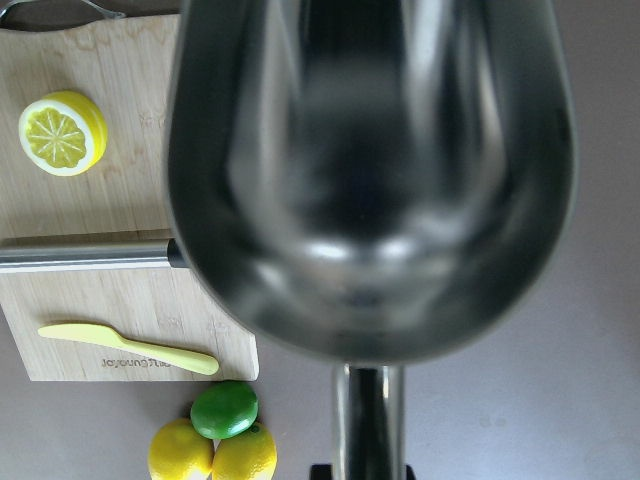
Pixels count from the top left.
What's the distance from my viewpoint to the spot at <62, 371> (centimeters)?
about 46.2 centimetres
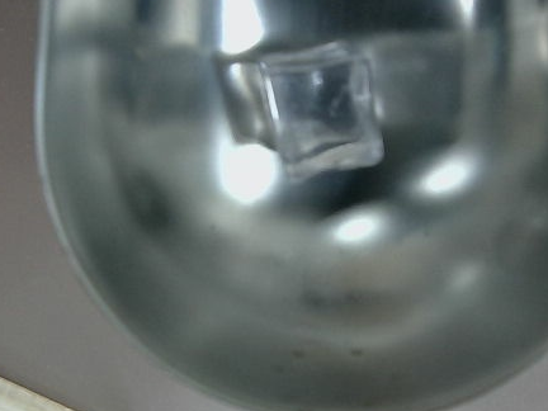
What's the distance from my viewpoint to the spot at <18, 231> (centimeters)?
about 36.6 centimetres
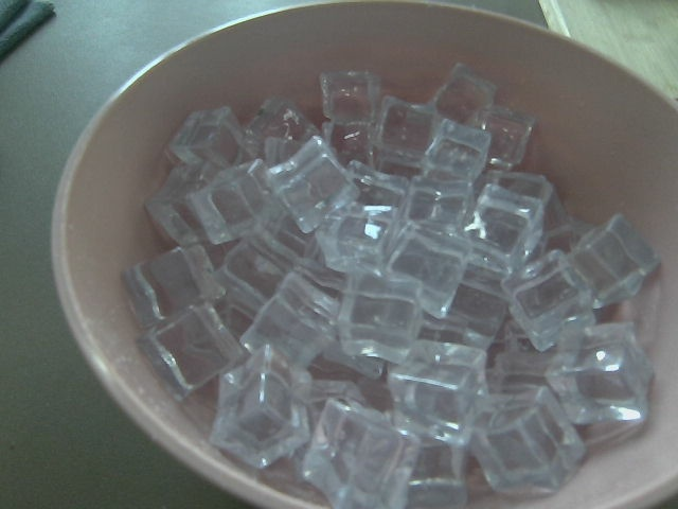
What's the distance from my viewpoint to the spot at <517, 431> (centimeters)?
about 13.7 centimetres
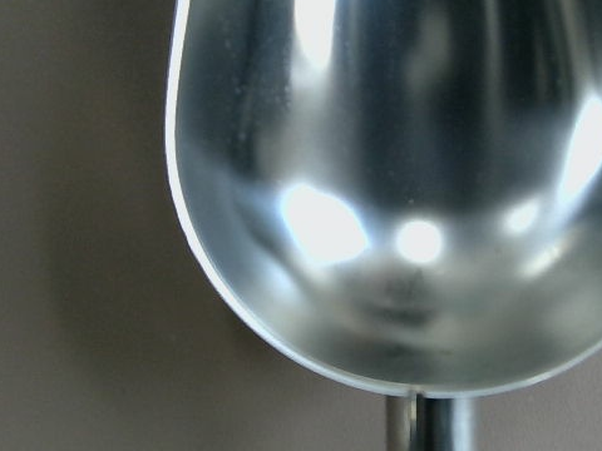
What's the distance from my viewpoint to the spot at <245, 178> (centimeters)?
about 13.4 centimetres
